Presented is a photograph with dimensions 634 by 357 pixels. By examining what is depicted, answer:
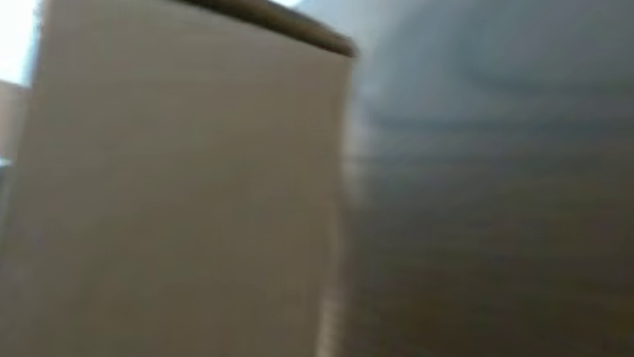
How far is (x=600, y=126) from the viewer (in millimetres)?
162

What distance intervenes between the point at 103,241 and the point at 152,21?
2.6 cm

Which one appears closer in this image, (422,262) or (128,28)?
(128,28)

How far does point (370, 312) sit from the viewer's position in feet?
0.823

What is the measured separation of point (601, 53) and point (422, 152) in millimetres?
90

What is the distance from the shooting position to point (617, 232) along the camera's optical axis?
5.85 inches

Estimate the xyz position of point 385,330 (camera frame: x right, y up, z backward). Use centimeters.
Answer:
(3.0, -6.5, -23.7)

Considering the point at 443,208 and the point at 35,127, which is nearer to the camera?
the point at 35,127

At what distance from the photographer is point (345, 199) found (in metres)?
0.296

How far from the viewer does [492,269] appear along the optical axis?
0.619ft

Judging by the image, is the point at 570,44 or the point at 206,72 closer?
the point at 206,72

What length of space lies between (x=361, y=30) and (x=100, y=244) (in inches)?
10.96

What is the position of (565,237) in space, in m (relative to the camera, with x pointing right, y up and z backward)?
(0.076, -0.018, -0.164)

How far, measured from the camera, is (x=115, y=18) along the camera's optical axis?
0.066 metres

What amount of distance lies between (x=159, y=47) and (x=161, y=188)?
1.7cm

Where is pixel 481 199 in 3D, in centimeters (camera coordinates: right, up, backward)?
(6.1, -0.8, -20.2)

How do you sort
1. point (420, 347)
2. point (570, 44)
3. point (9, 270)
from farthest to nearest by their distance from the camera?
1. point (420, 347)
2. point (570, 44)
3. point (9, 270)

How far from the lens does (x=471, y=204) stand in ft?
0.677

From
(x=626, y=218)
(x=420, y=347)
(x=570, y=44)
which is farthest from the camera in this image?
(x=420, y=347)

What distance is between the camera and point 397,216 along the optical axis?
248mm

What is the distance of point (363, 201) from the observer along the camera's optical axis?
278 mm

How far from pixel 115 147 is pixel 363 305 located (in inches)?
8.04
